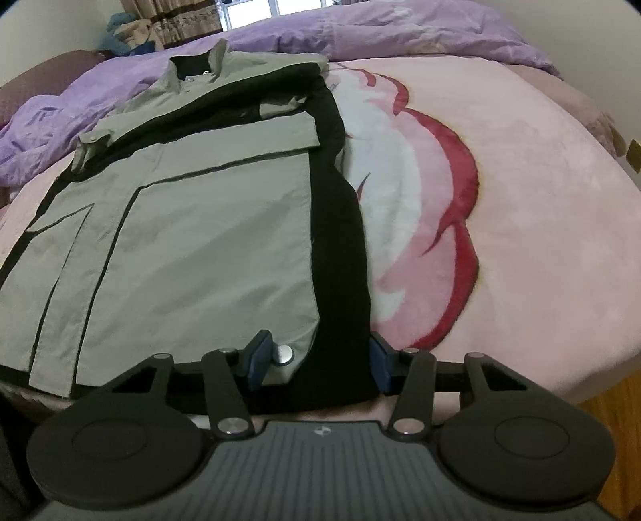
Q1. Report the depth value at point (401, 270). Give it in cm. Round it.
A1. 18

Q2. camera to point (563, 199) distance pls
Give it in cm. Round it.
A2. 20

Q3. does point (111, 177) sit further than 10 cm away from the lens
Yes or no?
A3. Yes.

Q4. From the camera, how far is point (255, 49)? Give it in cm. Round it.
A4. 49

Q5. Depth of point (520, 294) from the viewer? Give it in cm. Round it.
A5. 16

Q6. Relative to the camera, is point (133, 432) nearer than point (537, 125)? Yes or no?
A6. Yes.

